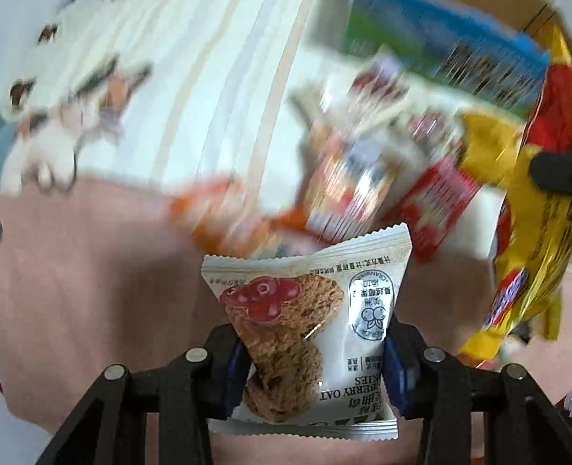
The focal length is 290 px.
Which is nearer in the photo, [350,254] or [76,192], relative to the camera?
[350,254]

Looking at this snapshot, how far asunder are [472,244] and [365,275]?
21.5 cm

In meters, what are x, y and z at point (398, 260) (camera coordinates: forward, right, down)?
(0.093, 0.039, 0.010)

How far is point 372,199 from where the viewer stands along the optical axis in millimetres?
244

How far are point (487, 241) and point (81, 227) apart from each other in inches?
16.14

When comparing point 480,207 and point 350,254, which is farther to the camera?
point 480,207

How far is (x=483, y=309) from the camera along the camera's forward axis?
0.755 feet

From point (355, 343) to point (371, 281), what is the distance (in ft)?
0.070

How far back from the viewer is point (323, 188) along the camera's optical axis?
247mm

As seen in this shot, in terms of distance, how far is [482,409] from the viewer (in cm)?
5.7

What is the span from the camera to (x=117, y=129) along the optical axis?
0.243 metres

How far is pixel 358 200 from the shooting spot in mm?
245

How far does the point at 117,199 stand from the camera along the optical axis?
23.9cm

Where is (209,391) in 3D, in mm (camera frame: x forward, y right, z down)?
(69, -22, 44)

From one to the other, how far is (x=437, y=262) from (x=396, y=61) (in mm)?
222

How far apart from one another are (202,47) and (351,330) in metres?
0.315

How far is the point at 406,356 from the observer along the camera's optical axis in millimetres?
75

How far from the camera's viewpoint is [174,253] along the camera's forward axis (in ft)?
0.792

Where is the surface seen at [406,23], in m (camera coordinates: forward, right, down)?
(0.203, 0.111, -0.202)

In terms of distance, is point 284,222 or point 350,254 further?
point 284,222

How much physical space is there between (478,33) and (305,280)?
28.7 cm
